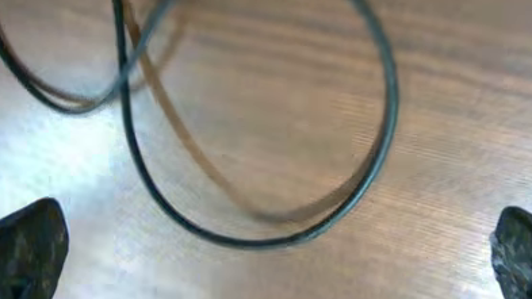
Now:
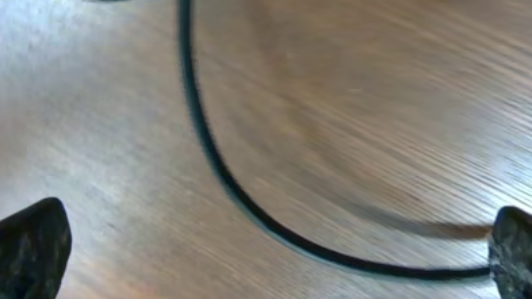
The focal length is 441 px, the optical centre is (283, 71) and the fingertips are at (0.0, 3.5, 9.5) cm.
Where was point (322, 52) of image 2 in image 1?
[205, 116]
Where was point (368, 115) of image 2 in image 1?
[237, 148]
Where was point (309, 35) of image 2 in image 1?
[195, 108]
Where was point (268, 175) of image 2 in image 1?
[194, 204]
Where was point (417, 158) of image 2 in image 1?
[271, 168]
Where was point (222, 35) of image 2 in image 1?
[150, 121]
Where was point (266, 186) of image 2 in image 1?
[195, 213]
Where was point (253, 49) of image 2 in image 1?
[166, 123]
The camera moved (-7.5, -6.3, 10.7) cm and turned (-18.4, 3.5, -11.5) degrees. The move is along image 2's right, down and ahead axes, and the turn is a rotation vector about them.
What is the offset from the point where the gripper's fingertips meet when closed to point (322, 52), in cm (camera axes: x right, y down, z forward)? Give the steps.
Same point in image 1: (205, 116)
Lens distortion: small
Corrected for the turn = (205, 116) rotated by (18.4, -3.5, 11.5) degrees = (181, -47)
Shift in x = 181 - 322 = -141 px
Pixels from centre = 181 - 283 = -102 px
Depth = (focal length × move right - pixels from centre × move ahead) / shift = (441 × (-7.5) - (-102) × 10.7) / (-141) = (-3307.5 - (-1091.4)) / (-141) = -2216.1 / (-141) = 15.7 cm
Right of the camera = (x - centre x) × depth / focal length = (322 - 283) × 15.7 / 441 = 1.4 cm
Down from the camera = (y - centre y) × depth / focal length = (52 - 71) × 15.7 / 441 = -0.7 cm
Offset = (right, down, depth) - fingertips = (1.4, -0.7, 15.7) - (0.0, 3.5, 9.5) = (1.4, -4.2, 6.2) cm
Would the fingertips close on that exact spot? no
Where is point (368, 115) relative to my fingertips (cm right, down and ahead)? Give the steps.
Same point in image 1: (237, 148)
Lens distortion: small
Corrected for the turn = (237, 148) rotated by (18.4, -3.5, 11.5) degrees = (209, -8)
Shift in x = 209 - 368 = -159 px
Pixels from centre = 209 - 283 = -74 px
Depth = (focal length × move right - pixels from centre × move ahead) / shift = (441 × (-7.5) - (-74) × 10.7) / (-159) = (-3307.5 - (-791.8)) / (-159) = -2515.7 / (-159) = 15.8 cm
Right of the camera = (x - centre x) × depth / focal length = (368 - 283) × 15.8 / 441 = 3.0 cm
Down from the camera = (y - centre y) × depth / focal length = (115 - 71) × 15.8 / 441 = 1.6 cm
Offset = (right, down, depth) - fingertips = (3.0, 1.6, 15.8) - (0.0, 3.5, 9.5) = (3.0, -1.9, 6.3) cm
Would the fingertips close on that exact spot? no
